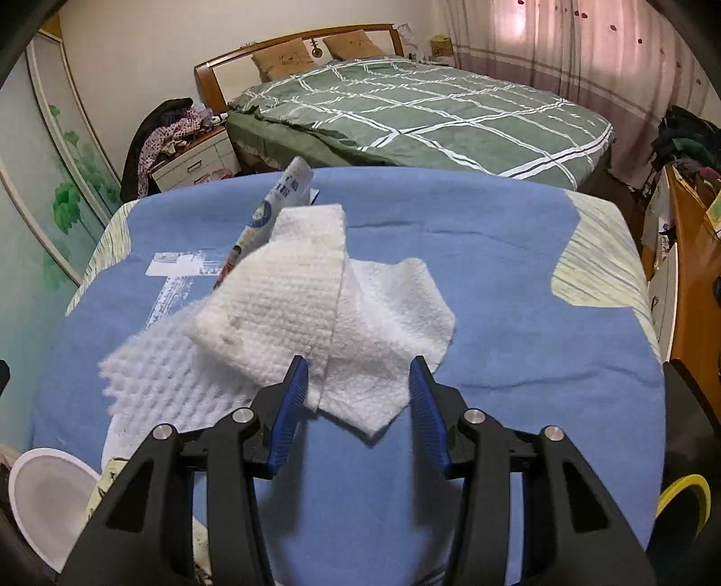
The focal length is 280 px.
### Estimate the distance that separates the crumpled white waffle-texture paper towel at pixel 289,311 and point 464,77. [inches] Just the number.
83.8

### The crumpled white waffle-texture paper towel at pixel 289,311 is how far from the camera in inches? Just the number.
4.9

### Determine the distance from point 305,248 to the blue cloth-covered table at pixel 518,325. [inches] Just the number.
4.9

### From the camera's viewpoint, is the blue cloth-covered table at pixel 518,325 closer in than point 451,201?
Yes

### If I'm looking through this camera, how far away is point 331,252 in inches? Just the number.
5.5

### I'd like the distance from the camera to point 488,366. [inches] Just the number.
4.9

